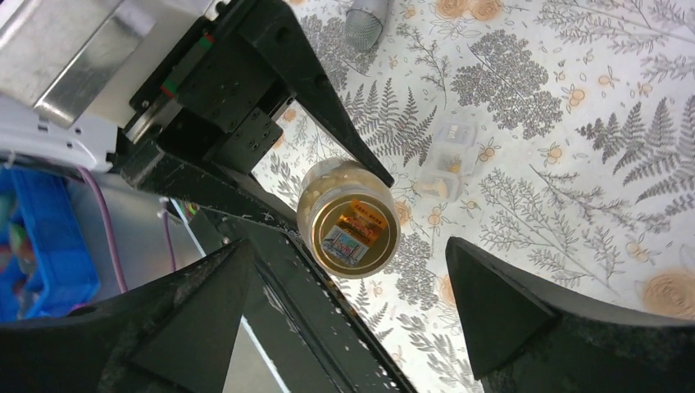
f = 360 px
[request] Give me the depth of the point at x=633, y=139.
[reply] I'd estimate 31.6 cm.
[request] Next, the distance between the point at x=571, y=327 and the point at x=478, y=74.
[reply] It's about 37.4 cm.
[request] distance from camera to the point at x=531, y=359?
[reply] About 8.0 cm from the camera.
